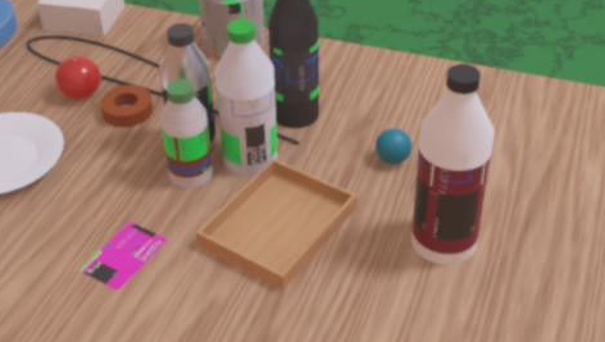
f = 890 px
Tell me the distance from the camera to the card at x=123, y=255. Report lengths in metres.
0.958 m.
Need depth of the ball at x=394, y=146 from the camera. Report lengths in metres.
1.036 m.
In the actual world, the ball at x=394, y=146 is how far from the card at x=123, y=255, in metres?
0.330 m.
